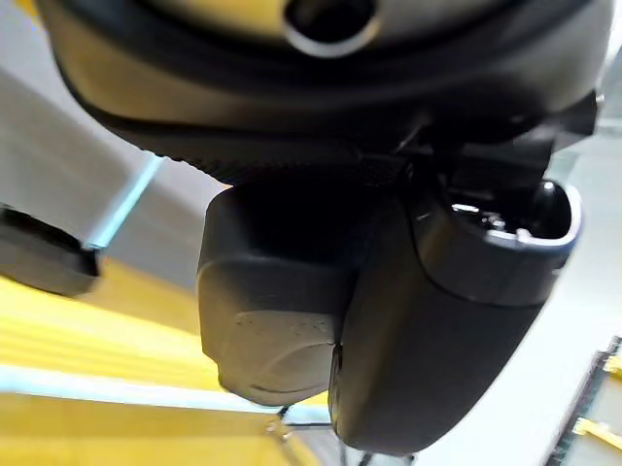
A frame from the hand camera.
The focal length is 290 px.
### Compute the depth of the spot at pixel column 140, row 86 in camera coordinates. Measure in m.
The camera is 0.048 m from the spot at pixel column 140, row 86.

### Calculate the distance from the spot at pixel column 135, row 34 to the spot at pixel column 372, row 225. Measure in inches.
Just about 2.4 in.

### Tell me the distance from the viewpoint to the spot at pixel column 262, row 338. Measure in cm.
Close to 9.5 cm.

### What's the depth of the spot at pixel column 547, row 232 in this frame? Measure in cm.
Looks like 6.0 cm.

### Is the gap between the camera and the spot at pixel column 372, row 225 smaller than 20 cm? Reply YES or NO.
YES

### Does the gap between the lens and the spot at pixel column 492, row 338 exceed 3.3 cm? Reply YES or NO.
YES

